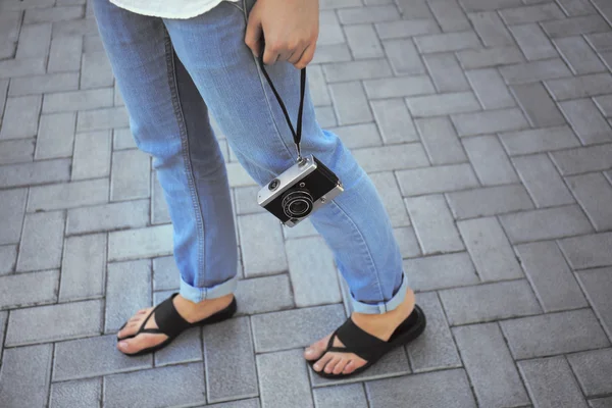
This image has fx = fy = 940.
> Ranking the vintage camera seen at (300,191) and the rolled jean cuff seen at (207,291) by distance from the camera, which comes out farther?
rolled jean cuff
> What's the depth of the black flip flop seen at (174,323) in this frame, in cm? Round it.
181
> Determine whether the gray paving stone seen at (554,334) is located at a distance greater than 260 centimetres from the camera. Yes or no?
No
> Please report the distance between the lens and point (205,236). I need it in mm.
1660
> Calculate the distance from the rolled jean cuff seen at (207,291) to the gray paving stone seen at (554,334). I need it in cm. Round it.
67
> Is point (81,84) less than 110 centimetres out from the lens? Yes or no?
No
